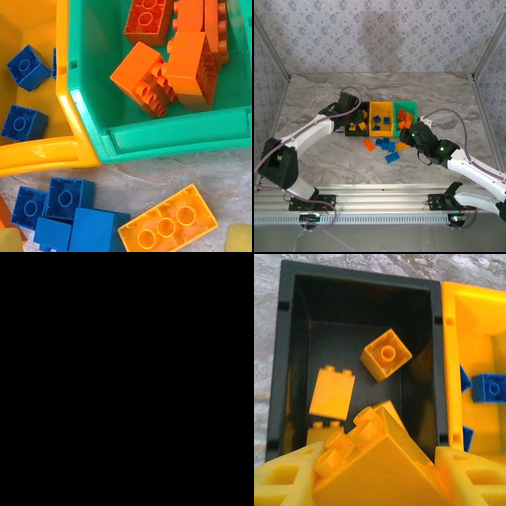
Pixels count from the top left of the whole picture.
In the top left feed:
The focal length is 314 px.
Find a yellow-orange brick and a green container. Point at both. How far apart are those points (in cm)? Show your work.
Yellow-orange brick: pixel (169, 225), depth ≈ 21.6 cm
Green container: pixel (183, 141), depth ≈ 20.8 cm
Difference in the image plane ≈ 5.9 cm
Depth difference = 21.6 - 20.8 = 0.8 cm
Total distance = √(difference in the image plane² + depth difference²) = √(5.9² + 0.8²) = 6.0 cm
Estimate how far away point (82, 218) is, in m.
0.227
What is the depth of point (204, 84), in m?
0.209
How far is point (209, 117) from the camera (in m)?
0.197
